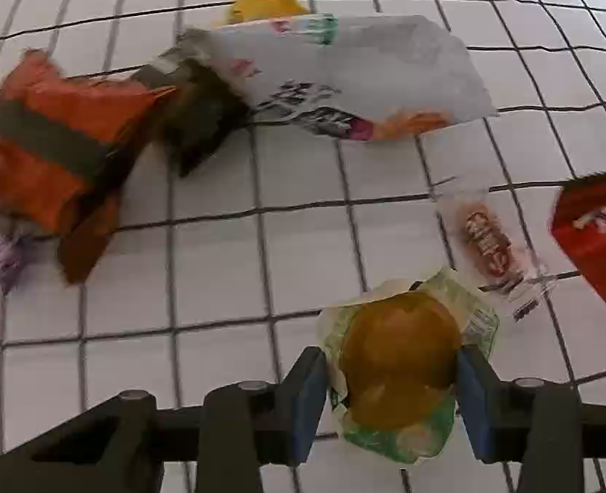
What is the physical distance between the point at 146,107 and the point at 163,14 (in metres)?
0.125

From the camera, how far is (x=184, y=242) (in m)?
0.219

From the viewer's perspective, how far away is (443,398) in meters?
0.141

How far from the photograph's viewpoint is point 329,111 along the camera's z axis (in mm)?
218

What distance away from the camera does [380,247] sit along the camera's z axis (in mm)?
220

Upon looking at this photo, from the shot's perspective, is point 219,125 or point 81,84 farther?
point 219,125

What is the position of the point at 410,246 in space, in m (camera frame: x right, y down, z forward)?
(0.044, 0.000, 0.221)

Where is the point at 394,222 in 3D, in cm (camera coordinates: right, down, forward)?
(3.8, -1.0, 22.6)

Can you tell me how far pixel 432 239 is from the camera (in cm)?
22.3

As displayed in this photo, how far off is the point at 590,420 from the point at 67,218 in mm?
171

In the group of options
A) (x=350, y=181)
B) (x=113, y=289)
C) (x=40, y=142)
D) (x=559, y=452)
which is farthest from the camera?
(x=350, y=181)

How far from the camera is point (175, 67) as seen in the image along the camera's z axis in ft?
0.748

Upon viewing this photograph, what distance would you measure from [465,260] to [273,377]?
92 millimetres

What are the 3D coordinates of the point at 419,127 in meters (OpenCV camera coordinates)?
(0.049, -0.051, 0.227)

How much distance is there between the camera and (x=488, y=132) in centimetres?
25.1

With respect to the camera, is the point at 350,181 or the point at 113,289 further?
the point at 350,181

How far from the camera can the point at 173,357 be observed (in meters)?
0.197

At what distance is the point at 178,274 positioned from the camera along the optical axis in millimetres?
212

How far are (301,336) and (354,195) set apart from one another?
2.62 inches

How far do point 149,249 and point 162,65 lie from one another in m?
0.082

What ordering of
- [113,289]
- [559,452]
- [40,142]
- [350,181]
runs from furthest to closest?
[350,181] → [113,289] → [40,142] → [559,452]
